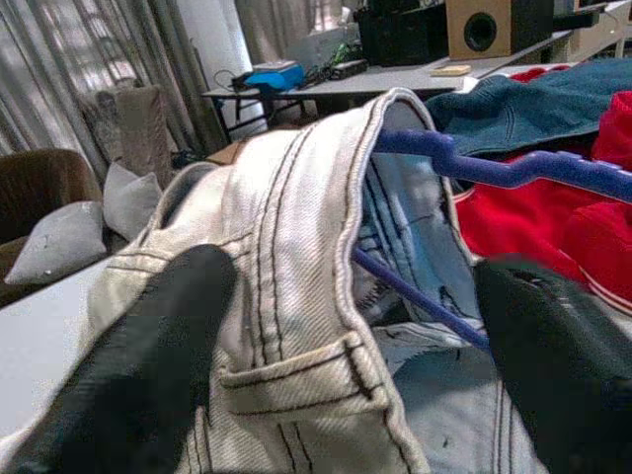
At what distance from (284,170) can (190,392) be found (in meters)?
0.073

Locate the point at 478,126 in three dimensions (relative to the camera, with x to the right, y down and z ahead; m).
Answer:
(0.221, -0.151, 0.553)

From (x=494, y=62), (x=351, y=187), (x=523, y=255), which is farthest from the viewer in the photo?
(x=494, y=62)

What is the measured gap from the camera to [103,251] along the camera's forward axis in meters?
1.052

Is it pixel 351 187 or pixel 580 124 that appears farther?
pixel 580 124

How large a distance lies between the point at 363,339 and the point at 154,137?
1.184 metres

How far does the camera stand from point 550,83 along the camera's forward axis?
54.1 cm

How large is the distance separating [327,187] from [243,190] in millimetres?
33

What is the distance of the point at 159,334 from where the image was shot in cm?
6.5

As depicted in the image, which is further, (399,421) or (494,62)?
(494,62)

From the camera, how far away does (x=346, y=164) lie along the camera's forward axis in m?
0.106

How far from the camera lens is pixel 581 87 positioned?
49.8 centimetres

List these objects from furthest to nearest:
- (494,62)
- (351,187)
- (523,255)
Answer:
1. (494,62)
2. (523,255)
3. (351,187)

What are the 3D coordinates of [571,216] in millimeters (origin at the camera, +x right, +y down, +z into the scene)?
(218, -16, 343)

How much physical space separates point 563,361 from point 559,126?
477mm

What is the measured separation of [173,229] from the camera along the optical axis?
0.473 ft

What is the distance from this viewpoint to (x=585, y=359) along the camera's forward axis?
6.1 cm

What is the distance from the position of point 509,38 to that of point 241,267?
118.4 cm

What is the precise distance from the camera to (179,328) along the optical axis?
6.9 centimetres

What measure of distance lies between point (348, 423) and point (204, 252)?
47 millimetres

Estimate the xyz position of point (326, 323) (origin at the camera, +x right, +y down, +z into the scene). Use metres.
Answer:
(0.001, 0.019, 0.086)

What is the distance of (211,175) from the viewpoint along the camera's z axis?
0.548 ft
